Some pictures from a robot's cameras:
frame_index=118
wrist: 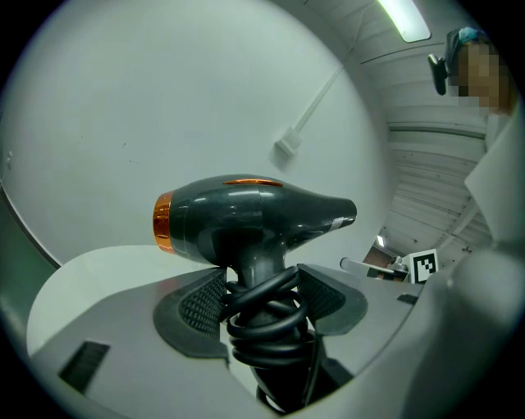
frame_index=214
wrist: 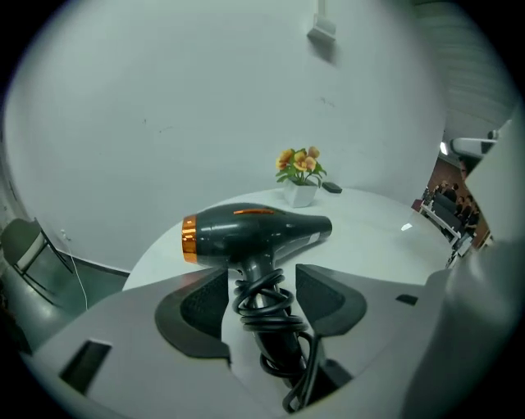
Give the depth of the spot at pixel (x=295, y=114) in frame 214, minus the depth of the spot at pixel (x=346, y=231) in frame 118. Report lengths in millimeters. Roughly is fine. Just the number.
-599
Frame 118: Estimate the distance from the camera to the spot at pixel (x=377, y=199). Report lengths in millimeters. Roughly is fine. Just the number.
1087
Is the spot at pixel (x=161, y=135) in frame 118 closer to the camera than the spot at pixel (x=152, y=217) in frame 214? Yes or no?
Yes.
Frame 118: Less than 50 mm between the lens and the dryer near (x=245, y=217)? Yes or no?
No.
